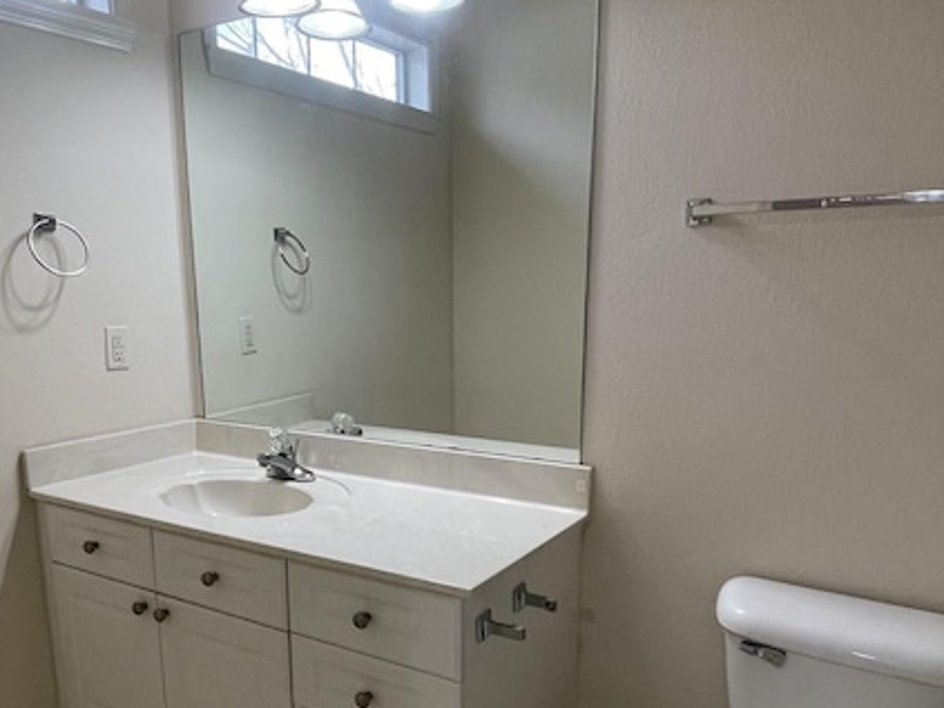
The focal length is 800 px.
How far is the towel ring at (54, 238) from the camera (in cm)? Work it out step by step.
Opposite edges: (24, 234), (90, 262)
True size ≈ 17.3 cm
Size in pixels = √((90 - 24)² + (262 - 234)²) = 72 px
Distance from the camera = focal length · true size / size in pixels = 800 · 17.3 / 72 = 192.2 cm
